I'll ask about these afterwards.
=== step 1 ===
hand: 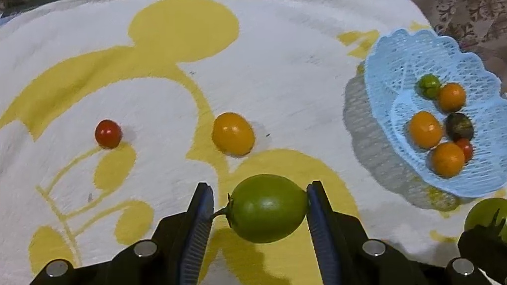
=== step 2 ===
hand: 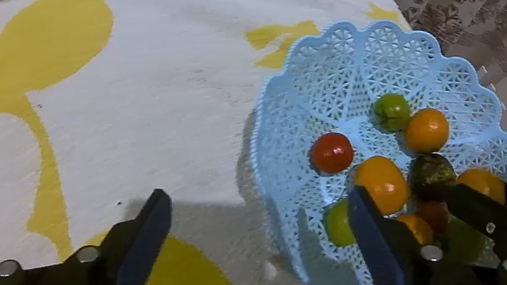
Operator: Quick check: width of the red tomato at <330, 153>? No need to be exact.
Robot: 3 cm
